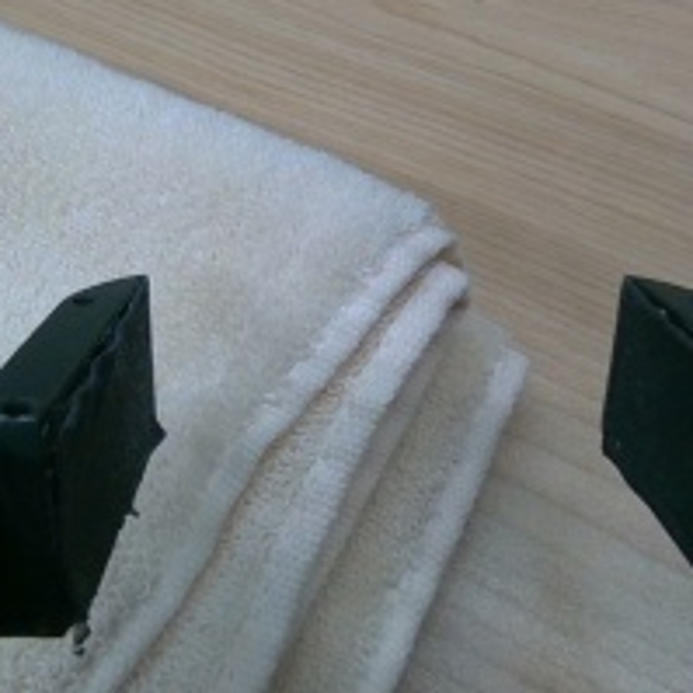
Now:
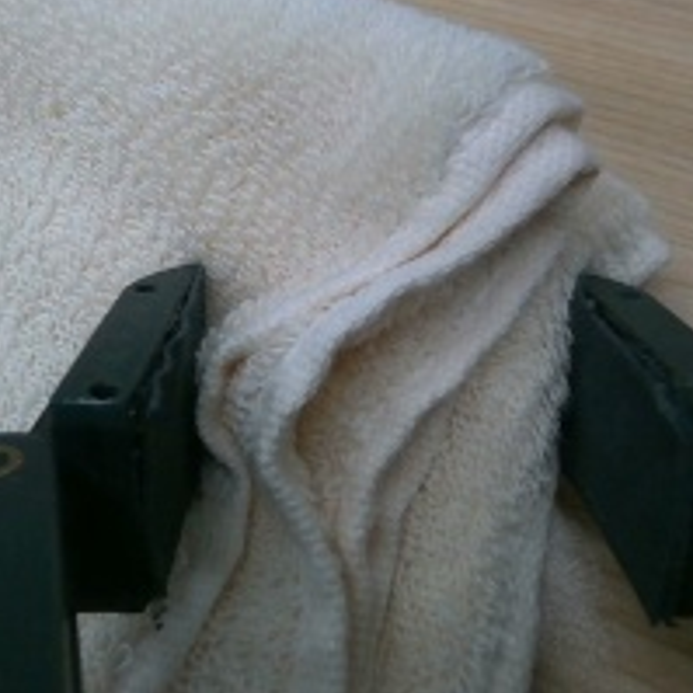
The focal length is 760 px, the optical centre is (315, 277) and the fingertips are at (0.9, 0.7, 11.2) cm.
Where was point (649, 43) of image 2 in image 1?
[513, 206]
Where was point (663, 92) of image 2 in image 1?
[520, 246]
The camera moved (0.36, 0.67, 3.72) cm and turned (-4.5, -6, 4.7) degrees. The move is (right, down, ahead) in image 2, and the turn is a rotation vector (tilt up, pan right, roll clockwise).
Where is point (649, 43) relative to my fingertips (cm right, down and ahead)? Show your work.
In image 1: (513, 206)
Lens distortion: small
With the camera's turn undone = (513, 206) rotated by (4.5, 6, -4.7) degrees = (594, 122)
Parallax in y = 122 - 43 = 79 px
Pixels from centre = 122 - 277 = -155 px
Depth = (focal length × move down - pixels from centre × move ahead) / parallax = (760 × 0.67 - (-155) × 3.72) / 79 = (509.2 - (-576.6)) / 79 = 1085.8 / 79 = 13.7 cm
Right of the camera = (x - centre x) × depth / focal length = (649 - 315) × 13.7 / 760 = 6.0 cm
Down from the camera = (y - centre y) × depth / focal length = (43 - 277) × 13.7 / 760 = -4.2 cm
From the fingertips = (right, down, depth) - fingertips = (6.0, -4.2, 13.7) - (0.9, 0.7, 11.2) = (5.1, -4.9, 2.5) cm
Would closing now pinch that exact spot? no
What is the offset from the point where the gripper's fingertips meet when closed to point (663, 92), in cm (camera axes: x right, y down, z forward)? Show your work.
In image 1: (520, 246)
Lens distortion: small
With the camera's turn undone = (520, 246) rotated by (4.5, 6, -4.7) degrees = (604, 163)
Parallax in y = 163 - 92 = 71 px
Pixels from centre = 163 - 277 = -114 px
Depth = (focal length × move down - pixels from centre × move ahead) / parallax = (760 × 0.67 - (-114) × 3.72) / 71 = (509.2 - (-424.08)) / 71 = 933.28 / 71 = 13.1 cm
Right of the camera = (x - centre x) × depth / focal length = (663 - 315) × 13.1 / 760 = 6.0 cm
Down from the camera = (y - centre y) × depth / focal length = (92 - 277) × 13.1 / 760 = -3.2 cm
From the fingertips = (right, down, depth) - fingertips = (6.0, -3.2, 13.1) - (0.9, 0.7, 11.2) = (5.1, -3.9, 1.9) cm
Would closing now pinch that exact spot? no
